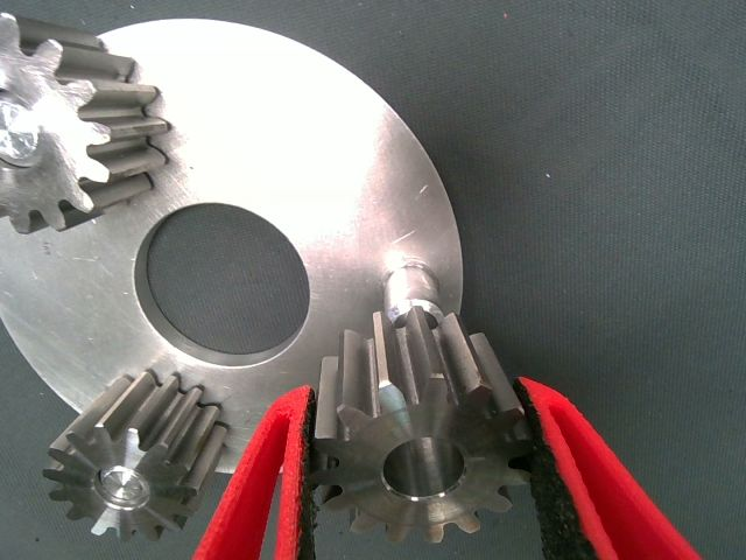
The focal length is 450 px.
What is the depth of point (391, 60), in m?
0.112
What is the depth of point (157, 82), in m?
0.109
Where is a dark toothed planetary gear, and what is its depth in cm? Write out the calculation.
Pixel: (421, 425)
Opposite edges: (318, 419), (526, 430)
Size in pixels = sqrt((526 - 318)**2 + (430 - 419)**2) = 208 px
Real size ~ 3.9 cm
Distance = focal length * real size / size in pixels = 450 * 3.9 / 208 = 8.4 cm
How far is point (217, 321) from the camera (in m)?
0.142
